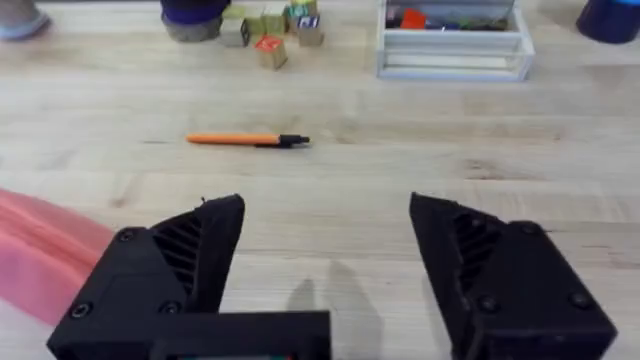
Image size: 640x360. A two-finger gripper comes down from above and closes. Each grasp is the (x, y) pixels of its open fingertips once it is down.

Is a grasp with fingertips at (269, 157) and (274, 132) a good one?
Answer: Yes

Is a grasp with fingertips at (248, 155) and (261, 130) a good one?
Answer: Yes

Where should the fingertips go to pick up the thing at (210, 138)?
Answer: [[243, 152], [249, 132]]

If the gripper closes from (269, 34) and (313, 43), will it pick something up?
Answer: No

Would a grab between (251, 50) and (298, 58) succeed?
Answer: Yes

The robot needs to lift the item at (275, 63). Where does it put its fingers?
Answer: [[259, 70], [286, 48]]

